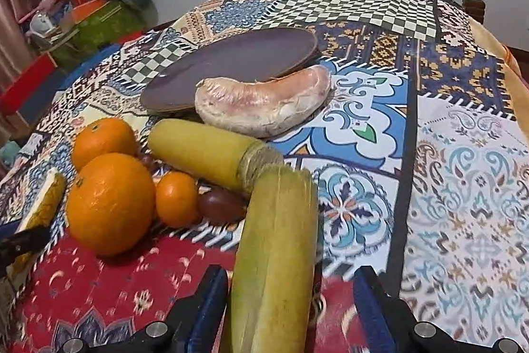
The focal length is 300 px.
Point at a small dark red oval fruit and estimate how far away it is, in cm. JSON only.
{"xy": [224, 207], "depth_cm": 16.7}
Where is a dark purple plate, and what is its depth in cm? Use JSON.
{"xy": [266, 54], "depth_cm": 28.6}
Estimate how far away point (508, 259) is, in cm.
13.6
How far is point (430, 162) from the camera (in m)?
0.181
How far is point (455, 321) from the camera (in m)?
0.120
